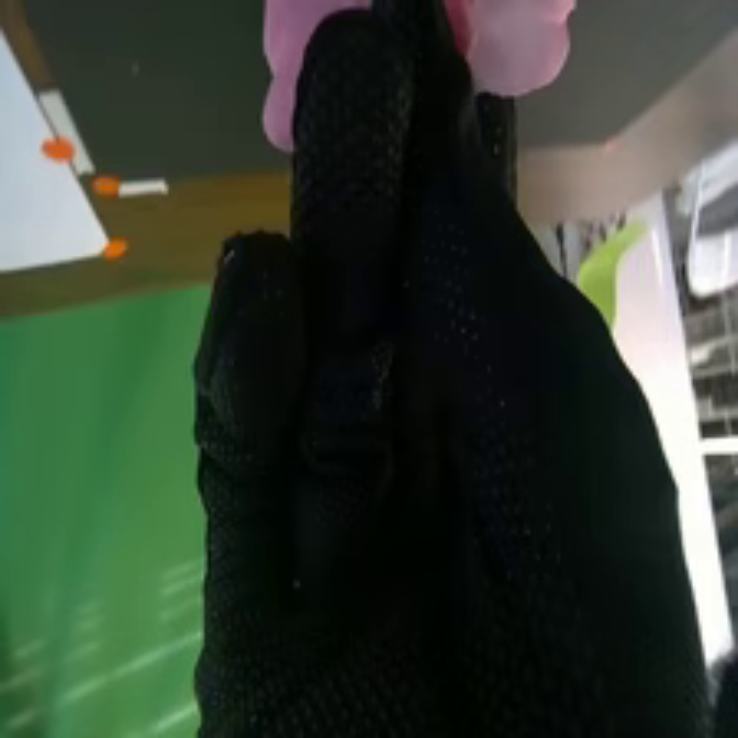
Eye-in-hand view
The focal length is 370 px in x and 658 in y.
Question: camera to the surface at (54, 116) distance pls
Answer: 16.6 cm.

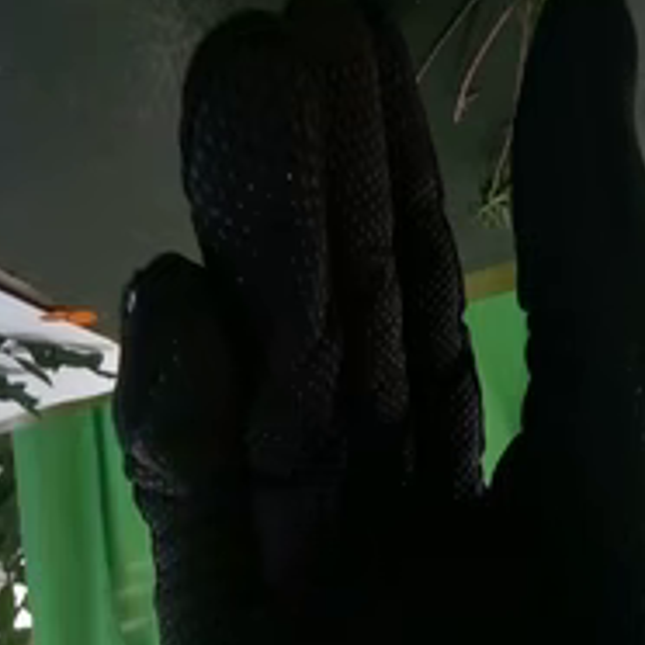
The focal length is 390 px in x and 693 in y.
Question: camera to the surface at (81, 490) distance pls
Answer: 127.8 cm.

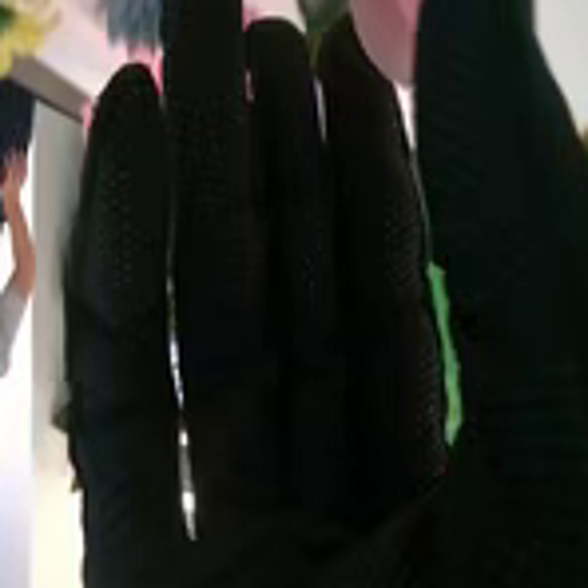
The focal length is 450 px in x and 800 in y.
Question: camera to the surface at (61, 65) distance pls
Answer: 22.6 cm.

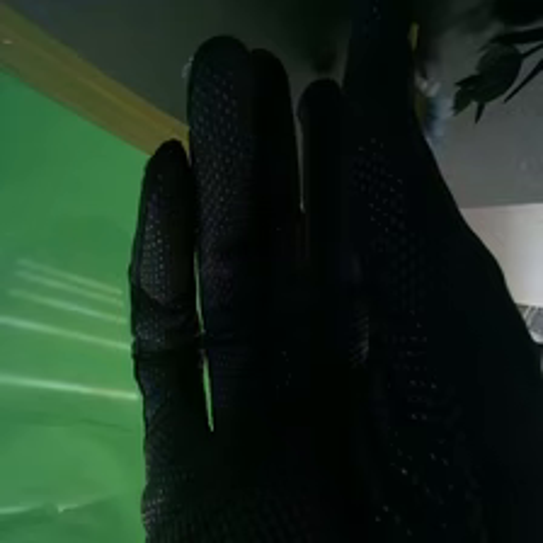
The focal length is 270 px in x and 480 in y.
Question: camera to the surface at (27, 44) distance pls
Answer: 21.0 cm.

